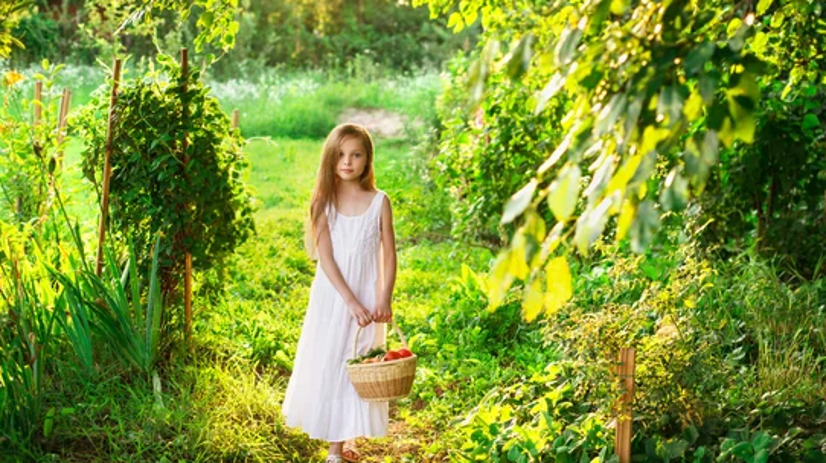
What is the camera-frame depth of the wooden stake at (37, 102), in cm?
589.8
